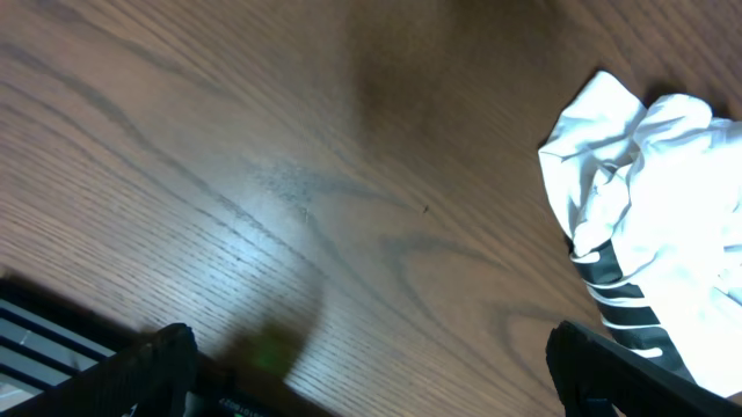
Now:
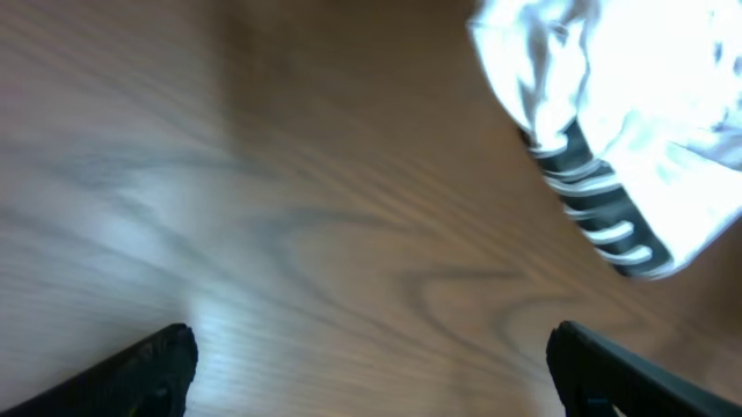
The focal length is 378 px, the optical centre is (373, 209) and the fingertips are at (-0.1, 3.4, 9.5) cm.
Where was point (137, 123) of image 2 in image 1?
[312, 152]
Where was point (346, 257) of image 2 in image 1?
[449, 281]
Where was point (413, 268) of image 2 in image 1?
[503, 301]
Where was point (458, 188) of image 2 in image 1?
[552, 240]
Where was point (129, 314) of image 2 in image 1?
[283, 293]
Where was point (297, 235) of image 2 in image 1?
[415, 256]
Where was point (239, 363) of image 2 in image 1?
[350, 350]
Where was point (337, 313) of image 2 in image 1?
[435, 327]
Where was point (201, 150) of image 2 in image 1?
[357, 180]
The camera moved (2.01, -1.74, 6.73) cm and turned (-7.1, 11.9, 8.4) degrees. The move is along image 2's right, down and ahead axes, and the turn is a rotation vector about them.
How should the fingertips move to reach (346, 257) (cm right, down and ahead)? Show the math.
Same point in image 1: (449, 281)
Lens distortion: small
With the camera's turn undone = (449, 281) rotated by (7.1, -11.9, -8.4) degrees = (375, 227)
Shift in y = 227 - 257 = -30 px
Pixels from centre = 227 - 209 = 18 px
Depth = (focal length * move down - pixels from centre * move ahead) / shift = (378 * (-1.74) - 18 * 6.73) / (-30) = (-657.72 - 121.14) / (-30) = -778.86 / (-30) = 26.0 cm
Right of the camera = (x - centre x) * depth / focal length = (346 - 373) * 26.0 / 378 = -1.9 cm
Down from the camera = (y - centre y) * depth / focal length = (257 - 209) * 26.0 / 378 = 3.3 cm
From the fingertips = (right, down, depth) - fingertips = (-1.9, 3.3, 26.0) - (-0.1, 3.4, 9.5) = (-1.8, -0.1, 16.5) cm
Between the fingers? no
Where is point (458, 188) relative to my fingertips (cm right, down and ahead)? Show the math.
Same point in image 1: (552, 240)
Lens distortion: small
With the camera's turn undone = (552, 240) rotated by (7.1, -11.9, -8.4) degrees = (463, 173)
Shift in y = 173 - 188 = -15 px
Pixels from centre = 173 - 209 = -36 px
Depth = (focal length * move down - pixels from centre * move ahead) / shift = (378 * (-1.74) - (-36) * 6.73) / (-15) = (-657.72 - (-242.28)) / (-15) = -415.44 / (-15) = 27.7 cm
Right of the camera = (x - centre x) * depth / focal length = (458 - 373) * 27.7 / 378 = 6.2 cm
Down from the camera = (y - centre y) * depth / focal length = (188 - 209) * 27.7 / 378 = -1.5 cm
From the fingertips = (right, down, depth) - fingertips = (6.2, -1.5, 27.7) - (-0.1, 3.4, 9.5) = (6.3, -4.9, 18.2) cm
Between the fingers? no
